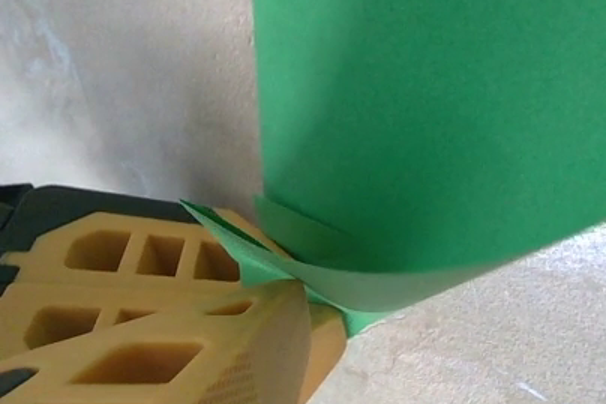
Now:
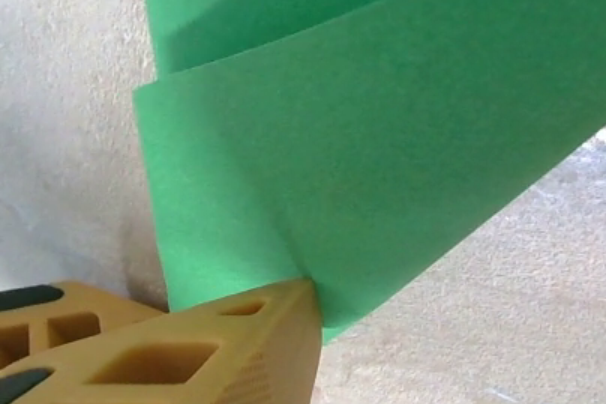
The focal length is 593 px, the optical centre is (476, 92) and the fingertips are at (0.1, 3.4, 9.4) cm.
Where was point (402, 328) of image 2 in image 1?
[444, 310]
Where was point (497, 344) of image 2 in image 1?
[529, 332]
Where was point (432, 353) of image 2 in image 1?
[470, 340]
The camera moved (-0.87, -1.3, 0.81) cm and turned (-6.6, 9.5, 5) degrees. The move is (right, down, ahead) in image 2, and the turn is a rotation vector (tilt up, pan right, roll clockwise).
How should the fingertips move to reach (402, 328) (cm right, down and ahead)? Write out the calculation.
In image 1: (444, 310)
Lens distortion: small
Corrected for the turn = (444, 310) rotated by (6.6, -9.5, -5) degrees = (363, 245)
Disparity in y = 245 - 328 = -83 px
Pixels from centre = 245 - 92 = 153 px
Depth = (focal length * move down - pixels from centre * move ahead) / disparity = (593 * (-1.3) - 153 * 0.81) / (-83) = (-770.9 - 123.93) / (-83) = -894.83 / (-83) = 10.8 cm
Right of the camera = (x - centre x) * depth / focal length = (402 - 476) * 10.8 / 593 = -1.3 cm
Down from the camera = (y - centre y) * depth / focal length = (328 - 92) * 10.8 / 593 = 4.3 cm
From the fingertips = (right, down, depth) - fingertips = (-1.3, 4.3, 10.8) - (0.1, 3.4, 9.4) = (-1.4, 0.9, 1.4) cm
Is that point where the fingertips would close? maybe
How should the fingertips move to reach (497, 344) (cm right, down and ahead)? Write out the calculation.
In image 1: (529, 332)
Lens distortion: small
Corrected for the turn = (529, 332) rotated by (6.6, -9.5, -5) degrees = (447, 254)
Disparity in y = 254 - 344 = -90 px
Pixels from centre = 254 - 92 = 162 px
Depth = (focal length * move down - pixels from centre * move ahead) / disparity = (593 * (-1.3) - 162 * 0.81) / (-90) = (-770.9 - 131.22) / (-90) = -902.12 / (-90) = 10.0 cm
Right of the camera = (x - centre x) * depth / focal length = (497 - 476) * 10.0 / 593 = 0.4 cm
Down from the camera = (y - centre y) * depth / focal length = (344 - 92) * 10.0 / 593 = 4.2 cm
From the fingertips = (right, down, depth) - fingertips = (0.4, 4.2, 10.0) - (0.1, 3.4, 9.4) = (0.3, 0.8, 0.6) cm
Is that point where the fingertips would close? maybe
